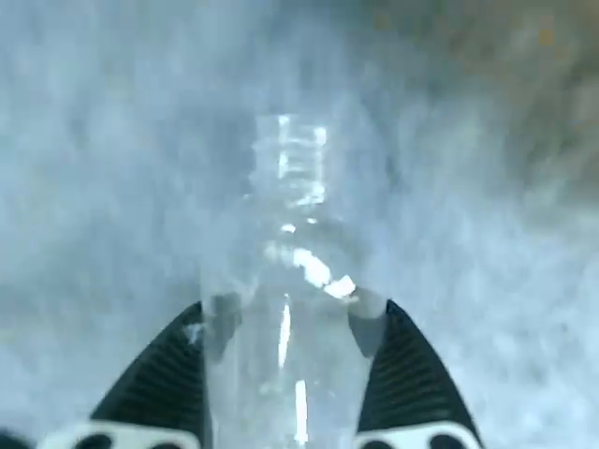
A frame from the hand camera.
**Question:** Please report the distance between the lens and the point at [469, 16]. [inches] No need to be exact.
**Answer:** 3

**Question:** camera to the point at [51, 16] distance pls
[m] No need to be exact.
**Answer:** 0.09

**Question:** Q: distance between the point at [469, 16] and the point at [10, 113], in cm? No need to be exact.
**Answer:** 10

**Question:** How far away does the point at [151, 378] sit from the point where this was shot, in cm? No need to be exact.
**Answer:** 9

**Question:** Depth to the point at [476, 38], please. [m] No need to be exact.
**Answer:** 0.09

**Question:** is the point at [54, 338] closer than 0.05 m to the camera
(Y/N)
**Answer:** N

